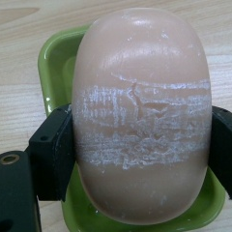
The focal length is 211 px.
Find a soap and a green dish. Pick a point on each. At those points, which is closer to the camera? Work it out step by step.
Soap: at (141, 116), depth ≈ 6.6 cm
Green dish: at (55, 62), depth ≈ 13.6 cm
Depths: 6.6 < 13.6
Closer: soap
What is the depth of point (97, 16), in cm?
16.8
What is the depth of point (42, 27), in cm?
17.0
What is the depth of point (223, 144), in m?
0.075
